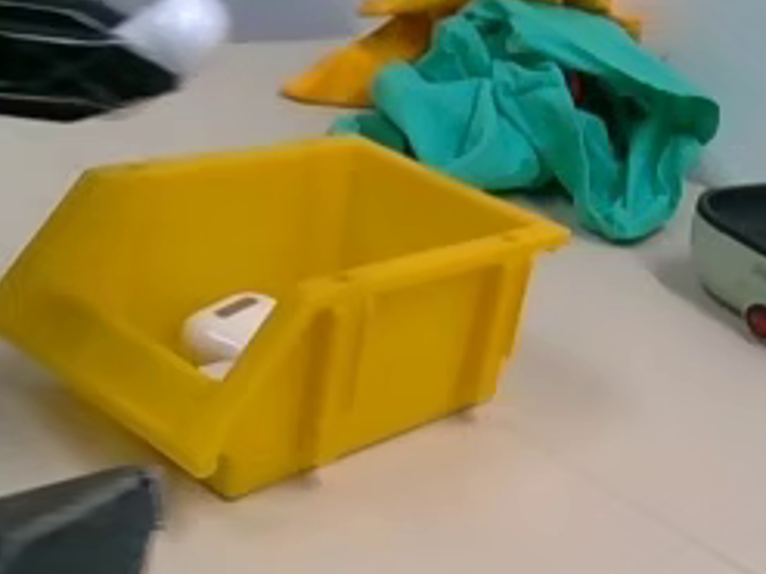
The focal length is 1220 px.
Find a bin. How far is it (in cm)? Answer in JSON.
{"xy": [389, 265], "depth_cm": 42.7}
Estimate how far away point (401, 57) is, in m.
0.911
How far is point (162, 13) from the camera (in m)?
0.348
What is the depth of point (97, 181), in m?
0.446
